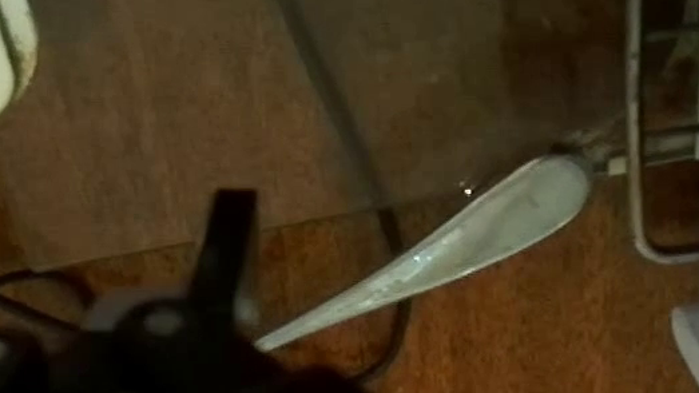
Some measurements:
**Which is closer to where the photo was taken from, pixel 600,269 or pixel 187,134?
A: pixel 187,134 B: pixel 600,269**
A

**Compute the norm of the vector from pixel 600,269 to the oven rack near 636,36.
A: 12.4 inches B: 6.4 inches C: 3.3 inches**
C

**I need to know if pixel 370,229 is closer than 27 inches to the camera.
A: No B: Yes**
B

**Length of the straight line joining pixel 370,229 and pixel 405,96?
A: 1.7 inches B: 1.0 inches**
A

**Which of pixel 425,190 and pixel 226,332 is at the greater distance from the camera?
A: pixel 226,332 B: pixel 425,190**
B

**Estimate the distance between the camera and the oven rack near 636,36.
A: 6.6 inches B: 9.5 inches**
B

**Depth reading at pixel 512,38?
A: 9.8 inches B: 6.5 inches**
A

